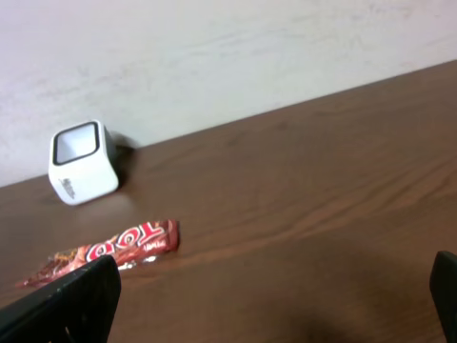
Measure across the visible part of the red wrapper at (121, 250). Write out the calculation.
Actual size ≈ 19.6 cm
Edge pixels: (18, 286), (178, 231)
Size in the image = √((178 − 18)² + (286 − 231)²) = 169 px
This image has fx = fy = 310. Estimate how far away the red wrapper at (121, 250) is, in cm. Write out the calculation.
Distance from the camera = focal length × actual size ÷ size in the image = 310 × 19.6 ÷ 169 = 36.0 cm
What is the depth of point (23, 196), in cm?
54.2
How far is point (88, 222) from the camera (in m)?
0.431
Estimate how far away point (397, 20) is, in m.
0.560
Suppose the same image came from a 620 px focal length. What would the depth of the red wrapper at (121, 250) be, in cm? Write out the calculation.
Distance from the camera = focal length × actual size ÷ size in the image = 620 × 19.6 ÷ 169 = 71.9 cm
